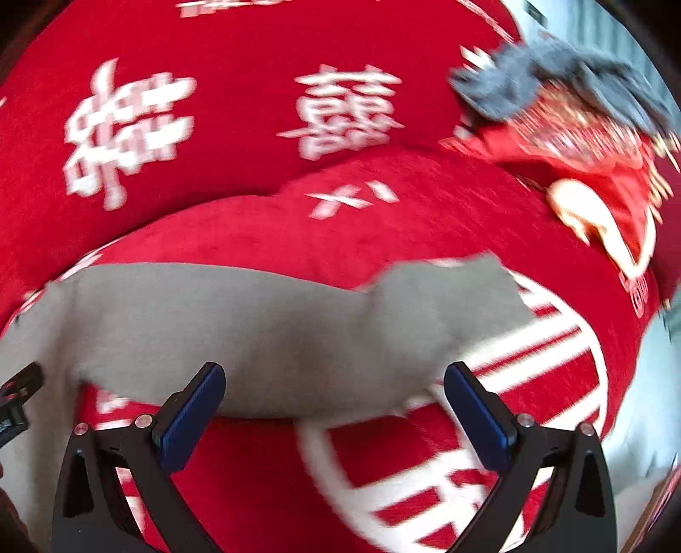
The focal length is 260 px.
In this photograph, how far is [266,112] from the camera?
281mm

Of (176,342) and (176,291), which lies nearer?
(176,342)

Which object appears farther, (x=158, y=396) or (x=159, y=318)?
(x=159, y=318)

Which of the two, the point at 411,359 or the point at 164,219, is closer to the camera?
the point at 411,359

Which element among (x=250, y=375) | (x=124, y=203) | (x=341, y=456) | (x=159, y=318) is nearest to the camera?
(x=341, y=456)

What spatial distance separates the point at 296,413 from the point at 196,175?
1.014 ft

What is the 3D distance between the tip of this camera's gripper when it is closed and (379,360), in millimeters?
61

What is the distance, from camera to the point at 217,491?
0.396 feet

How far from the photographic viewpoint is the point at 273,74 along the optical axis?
0.248m

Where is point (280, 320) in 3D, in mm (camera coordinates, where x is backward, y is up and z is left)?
(-202, -24, 41)

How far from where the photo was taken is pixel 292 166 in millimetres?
353

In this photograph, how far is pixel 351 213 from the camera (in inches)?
12.08

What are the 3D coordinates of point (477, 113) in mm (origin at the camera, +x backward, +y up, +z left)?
(-357, 336, -273)

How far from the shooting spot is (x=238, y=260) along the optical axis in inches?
10.35

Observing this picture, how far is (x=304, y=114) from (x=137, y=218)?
276 mm

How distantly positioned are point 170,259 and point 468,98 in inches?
20.96

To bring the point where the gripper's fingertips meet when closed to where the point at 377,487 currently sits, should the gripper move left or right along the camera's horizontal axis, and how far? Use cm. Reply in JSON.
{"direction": "right", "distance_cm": 2.6}

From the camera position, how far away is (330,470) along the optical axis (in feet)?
0.446

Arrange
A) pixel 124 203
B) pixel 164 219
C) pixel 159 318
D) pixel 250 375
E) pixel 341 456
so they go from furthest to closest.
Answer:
pixel 164 219
pixel 124 203
pixel 159 318
pixel 250 375
pixel 341 456

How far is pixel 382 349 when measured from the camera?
184 millimetres

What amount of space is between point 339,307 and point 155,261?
227 millimetres

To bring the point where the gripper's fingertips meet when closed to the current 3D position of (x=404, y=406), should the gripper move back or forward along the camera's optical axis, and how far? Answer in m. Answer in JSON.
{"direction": "forward", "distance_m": 0.029}

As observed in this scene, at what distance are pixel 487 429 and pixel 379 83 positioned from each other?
420mm

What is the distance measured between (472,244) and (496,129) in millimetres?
294

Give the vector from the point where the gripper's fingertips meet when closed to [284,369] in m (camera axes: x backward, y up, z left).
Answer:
(-0.048, -0.019, 0.036)

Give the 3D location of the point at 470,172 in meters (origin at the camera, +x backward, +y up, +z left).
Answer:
(-0.339, 0.185, -0.215)

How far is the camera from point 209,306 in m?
0.206
